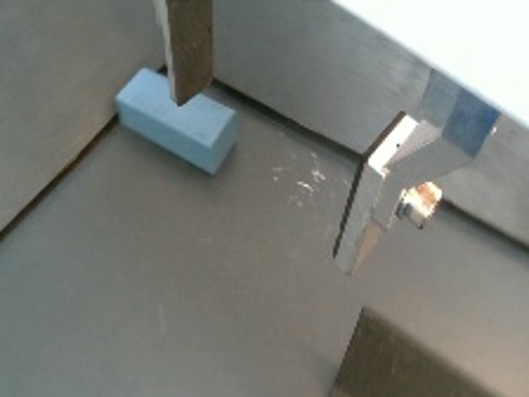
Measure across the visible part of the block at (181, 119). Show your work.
Real size ≈ 10.5 cm
Edges: (124, 87), (231, 147)
Size in pixels = √((231 − 124)² + (147 − 87)²) = 123 px
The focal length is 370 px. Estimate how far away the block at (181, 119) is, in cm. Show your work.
Depth = focal length × real size / size in pixels = 370 × 10.5 / 123 = 31.6 cm
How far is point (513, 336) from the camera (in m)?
0.24
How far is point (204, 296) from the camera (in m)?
0.26
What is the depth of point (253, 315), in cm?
25.3
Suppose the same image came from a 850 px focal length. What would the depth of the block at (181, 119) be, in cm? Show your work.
Depth = focal length × real size / size in pixels = 850 × 10.5 / 123 = 72.6 cm
